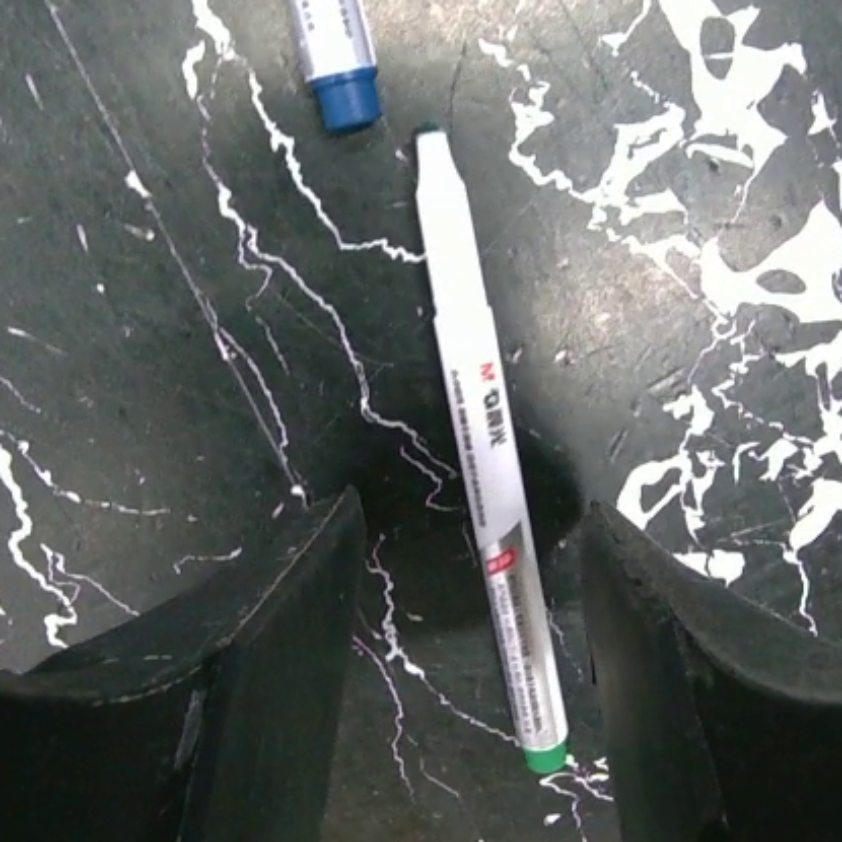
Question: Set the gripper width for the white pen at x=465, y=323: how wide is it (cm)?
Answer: 1.0 cm

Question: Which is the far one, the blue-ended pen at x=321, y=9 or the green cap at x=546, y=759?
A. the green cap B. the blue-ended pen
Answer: A

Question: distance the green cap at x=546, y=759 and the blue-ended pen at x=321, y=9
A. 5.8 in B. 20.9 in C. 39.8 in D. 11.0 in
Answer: A

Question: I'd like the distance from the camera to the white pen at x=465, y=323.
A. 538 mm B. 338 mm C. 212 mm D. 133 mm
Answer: D

